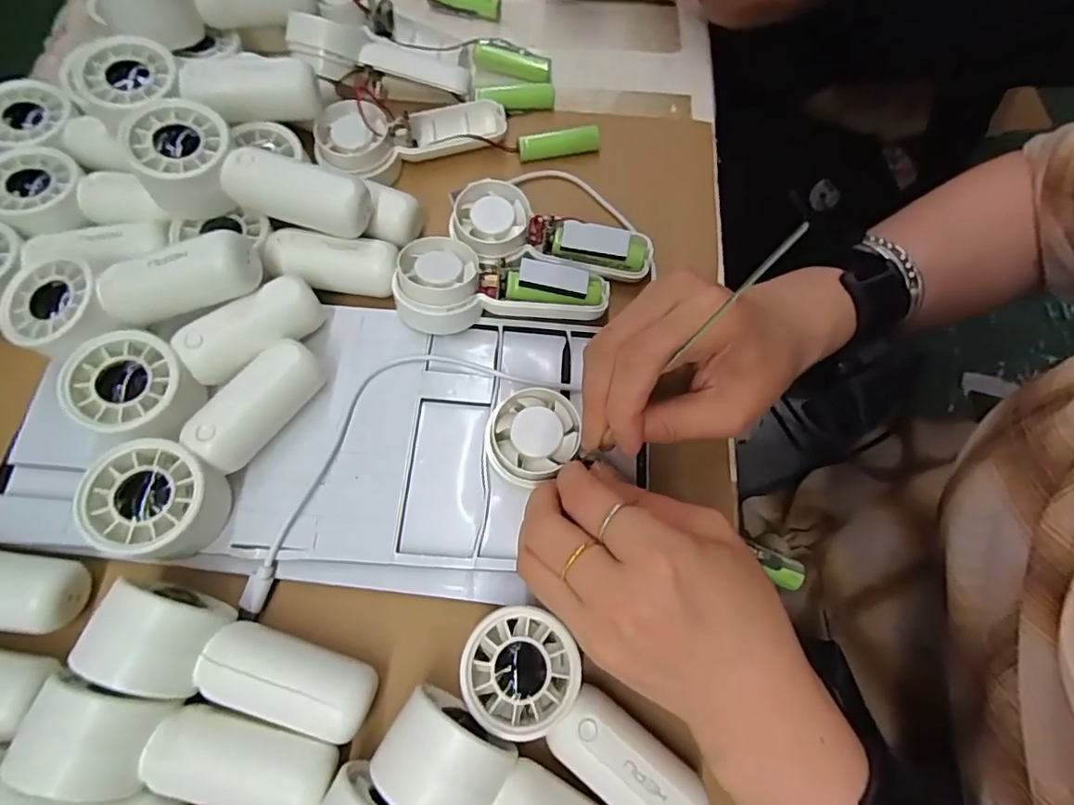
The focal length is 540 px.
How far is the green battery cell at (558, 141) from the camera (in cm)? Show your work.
Endpoints: (517, 149), (600, 137)
Physical size ≈ 5.1 cm
Size in pixels = √((600 - 517)² + (149 - 137)²) = 84 px
Depth = focal length · physical size / size in pixels = 540 · 5.1 / 84 = 32.8 cm
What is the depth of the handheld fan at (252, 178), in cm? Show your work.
Endpoints: (123, 120), (360, 235)
Physical size ≈ 13.1 cm
Size in pixels = √((360 - 123)² + (235 - 120)²) = 263 px
Depth = focal length · physical size / size in pixels = 540 · 13.1 / 263 = 26.9 cm
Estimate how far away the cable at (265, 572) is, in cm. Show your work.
Endpoints: (243, 615), (563, 383)
Physical size ≈ 19.3 cm
Size in pixels = √((563 - 243)² + (615 - 383)²) = 395 px
Depth = focal length · physical size / size in pixels = 540 · 19.3 / 395 = 26.4 cm
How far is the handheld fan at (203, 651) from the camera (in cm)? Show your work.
Endpoints: (86, 625), (375, 694)
Physical size ≈ 12.2 cm
Size in pixels = √((375 - 86)² + (694 - 625)²) = 297 px
Depth = focal length · physical size / size in pixels = 540 · 12.2 / 297 = 22.2 cm
